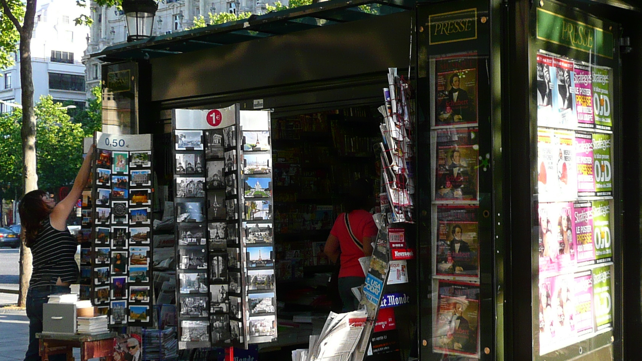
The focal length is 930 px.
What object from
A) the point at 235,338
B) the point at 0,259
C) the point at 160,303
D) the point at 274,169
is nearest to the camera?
the point at 235,338

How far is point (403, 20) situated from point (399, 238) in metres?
1.59

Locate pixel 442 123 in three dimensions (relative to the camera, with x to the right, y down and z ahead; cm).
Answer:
(82, -38, 627)

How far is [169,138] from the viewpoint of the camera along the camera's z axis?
913 cm

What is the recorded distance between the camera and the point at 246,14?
50.4 m

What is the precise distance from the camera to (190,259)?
243 inches

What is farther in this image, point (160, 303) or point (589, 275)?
point (160, 303)

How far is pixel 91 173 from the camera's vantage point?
7530mm

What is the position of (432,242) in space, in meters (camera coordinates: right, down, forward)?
(0.76, 0.42, 6.29)

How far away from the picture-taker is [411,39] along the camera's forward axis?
21.3 ft

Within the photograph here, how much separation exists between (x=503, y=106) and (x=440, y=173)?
0.62 m

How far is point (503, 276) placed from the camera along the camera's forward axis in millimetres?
6043

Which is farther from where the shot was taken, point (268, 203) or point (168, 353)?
point (168, 353)

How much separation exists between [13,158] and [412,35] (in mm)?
63003

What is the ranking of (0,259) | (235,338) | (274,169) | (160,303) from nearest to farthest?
1. (235,338)
2. (160,303)
3. (274,169)
4. (0,259)

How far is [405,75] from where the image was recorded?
677 centimetres

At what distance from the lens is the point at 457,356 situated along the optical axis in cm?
618

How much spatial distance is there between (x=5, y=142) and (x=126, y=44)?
61418 millimetres

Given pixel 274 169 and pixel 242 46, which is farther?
pixel 274 169

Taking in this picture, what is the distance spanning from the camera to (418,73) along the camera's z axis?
20.8 feet

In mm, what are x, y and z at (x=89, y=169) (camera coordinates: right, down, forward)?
(-1828, -86, 7475)

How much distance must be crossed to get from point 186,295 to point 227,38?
2702 mm

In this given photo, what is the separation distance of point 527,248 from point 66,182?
203 feet
